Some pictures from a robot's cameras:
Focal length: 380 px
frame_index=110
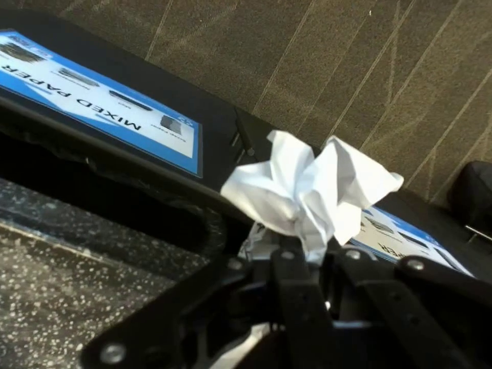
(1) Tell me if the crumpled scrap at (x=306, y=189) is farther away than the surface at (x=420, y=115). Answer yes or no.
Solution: no
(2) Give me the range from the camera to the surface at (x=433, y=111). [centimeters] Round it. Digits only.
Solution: 110
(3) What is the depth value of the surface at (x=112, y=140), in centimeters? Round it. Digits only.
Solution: 35
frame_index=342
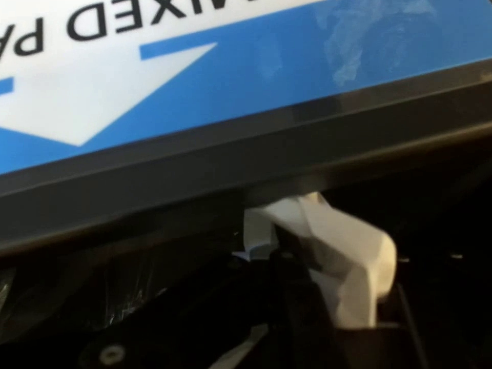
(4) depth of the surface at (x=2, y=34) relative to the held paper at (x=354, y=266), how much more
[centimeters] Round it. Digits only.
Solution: 3
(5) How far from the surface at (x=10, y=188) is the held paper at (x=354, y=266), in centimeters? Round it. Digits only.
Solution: 11
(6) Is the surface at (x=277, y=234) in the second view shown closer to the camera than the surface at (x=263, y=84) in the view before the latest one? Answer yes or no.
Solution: yes
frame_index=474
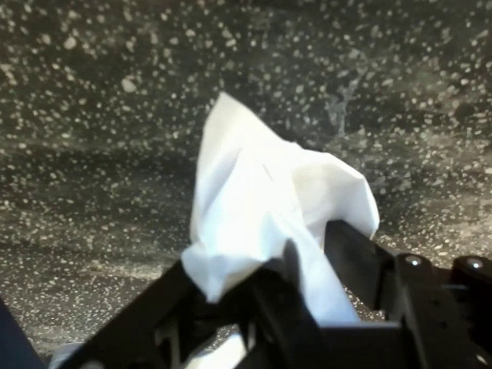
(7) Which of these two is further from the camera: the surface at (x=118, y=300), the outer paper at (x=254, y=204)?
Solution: surface at (x=118, y=300)
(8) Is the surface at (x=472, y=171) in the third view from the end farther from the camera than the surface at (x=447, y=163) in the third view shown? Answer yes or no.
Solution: yes
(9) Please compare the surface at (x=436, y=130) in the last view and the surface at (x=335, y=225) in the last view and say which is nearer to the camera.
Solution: surface at (x=436, y=130) in the last view
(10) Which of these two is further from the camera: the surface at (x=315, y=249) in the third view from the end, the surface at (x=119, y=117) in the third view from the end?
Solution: surface at (x=119, y=117) in the third view from the end
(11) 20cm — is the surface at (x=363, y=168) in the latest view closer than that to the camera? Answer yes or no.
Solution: yes
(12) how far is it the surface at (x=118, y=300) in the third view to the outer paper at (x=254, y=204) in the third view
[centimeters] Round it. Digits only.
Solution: 15
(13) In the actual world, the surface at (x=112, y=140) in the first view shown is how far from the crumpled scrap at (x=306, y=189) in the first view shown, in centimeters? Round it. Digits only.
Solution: 26
